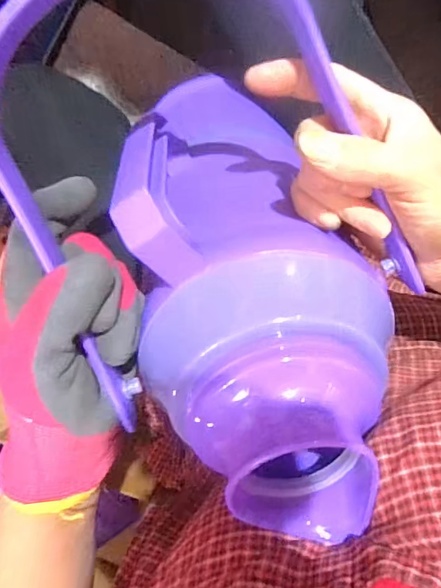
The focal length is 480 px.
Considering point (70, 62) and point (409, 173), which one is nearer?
point (409, 173)

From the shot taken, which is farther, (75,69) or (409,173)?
(75,69)

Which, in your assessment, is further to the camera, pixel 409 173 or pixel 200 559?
pixel 200 559

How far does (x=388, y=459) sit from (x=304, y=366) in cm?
5.8

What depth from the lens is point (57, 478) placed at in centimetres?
26.0

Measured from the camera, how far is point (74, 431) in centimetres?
24.4

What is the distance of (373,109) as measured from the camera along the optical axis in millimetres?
229

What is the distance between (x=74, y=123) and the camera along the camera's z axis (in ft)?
1.369

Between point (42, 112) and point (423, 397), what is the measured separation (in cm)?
36.4

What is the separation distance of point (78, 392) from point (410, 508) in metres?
0.160

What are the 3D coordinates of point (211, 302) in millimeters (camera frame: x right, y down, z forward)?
(-4, 4, 249)

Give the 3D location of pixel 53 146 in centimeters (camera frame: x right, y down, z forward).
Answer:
(-13.9, -12.5, 40.3)

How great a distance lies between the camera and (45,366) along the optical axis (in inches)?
8.54

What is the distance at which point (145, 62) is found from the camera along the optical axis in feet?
2.237

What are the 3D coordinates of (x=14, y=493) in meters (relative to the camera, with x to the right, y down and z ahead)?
(-0.106, 0.103, 0.260)

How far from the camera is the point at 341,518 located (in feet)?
0.774

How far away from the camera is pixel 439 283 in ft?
0.839

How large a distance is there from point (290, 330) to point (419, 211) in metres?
0.088

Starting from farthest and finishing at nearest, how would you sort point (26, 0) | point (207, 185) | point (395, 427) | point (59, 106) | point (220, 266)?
point (59, 106) → point (207, 185) → point (220, 266) → point (395, 427) → point (26, 0)

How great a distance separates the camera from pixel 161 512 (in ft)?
1.084

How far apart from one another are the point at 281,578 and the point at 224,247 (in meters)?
0.160

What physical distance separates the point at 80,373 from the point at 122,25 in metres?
0.600

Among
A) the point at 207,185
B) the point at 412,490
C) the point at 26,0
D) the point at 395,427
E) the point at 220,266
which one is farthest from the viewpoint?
the point at 207,185
